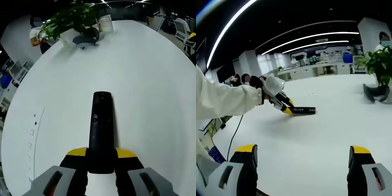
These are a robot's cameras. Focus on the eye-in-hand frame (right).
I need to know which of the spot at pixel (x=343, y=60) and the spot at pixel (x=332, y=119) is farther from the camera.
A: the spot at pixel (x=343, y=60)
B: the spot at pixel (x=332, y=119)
A
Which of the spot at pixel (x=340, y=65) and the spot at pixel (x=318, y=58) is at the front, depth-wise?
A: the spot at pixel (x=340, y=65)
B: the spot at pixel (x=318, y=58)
A
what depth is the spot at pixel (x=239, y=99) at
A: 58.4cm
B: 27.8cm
B
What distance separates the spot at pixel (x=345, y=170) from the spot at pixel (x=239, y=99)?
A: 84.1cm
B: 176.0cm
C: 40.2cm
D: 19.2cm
C
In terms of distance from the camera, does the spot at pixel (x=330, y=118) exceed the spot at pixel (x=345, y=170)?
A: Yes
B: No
A
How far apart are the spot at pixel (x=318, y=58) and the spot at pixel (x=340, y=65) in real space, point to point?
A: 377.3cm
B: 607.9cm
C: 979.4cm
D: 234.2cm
D
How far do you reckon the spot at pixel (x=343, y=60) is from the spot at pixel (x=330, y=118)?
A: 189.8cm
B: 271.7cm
B
